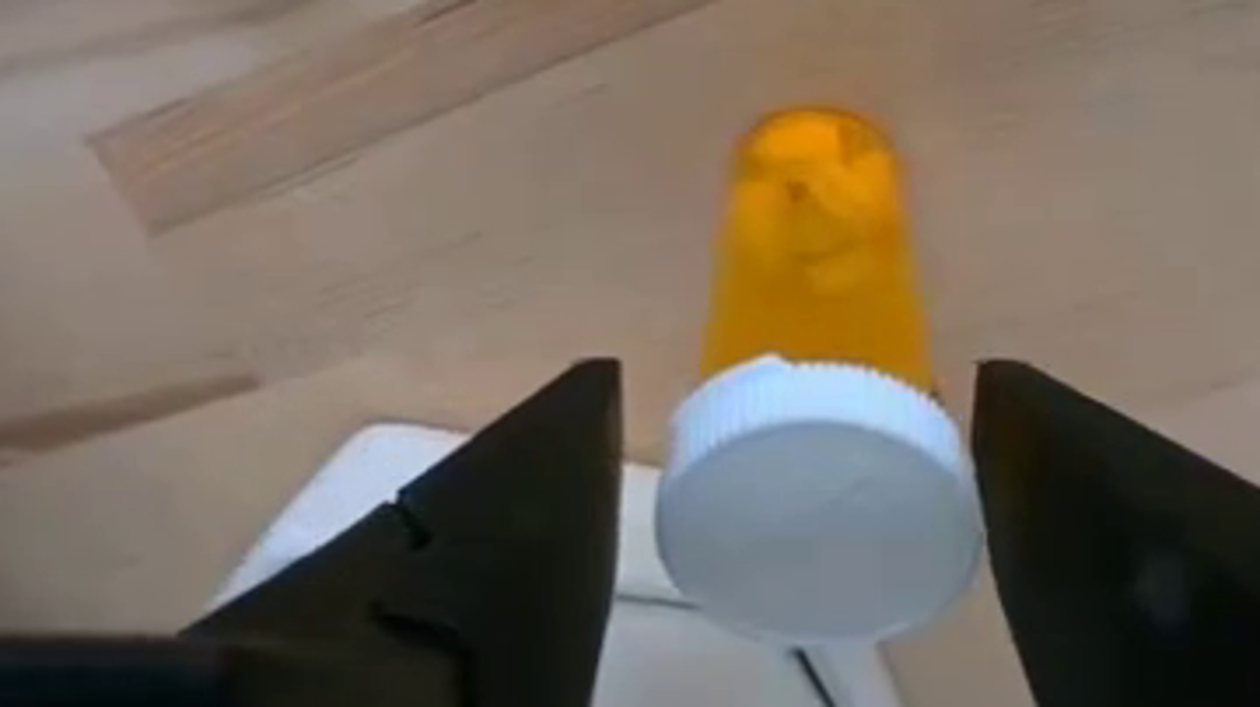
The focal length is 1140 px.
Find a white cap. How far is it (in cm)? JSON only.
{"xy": [820, 502], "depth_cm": 9.0}
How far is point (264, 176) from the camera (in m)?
0.159
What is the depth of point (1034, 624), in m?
0.092
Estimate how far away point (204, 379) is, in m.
0.179
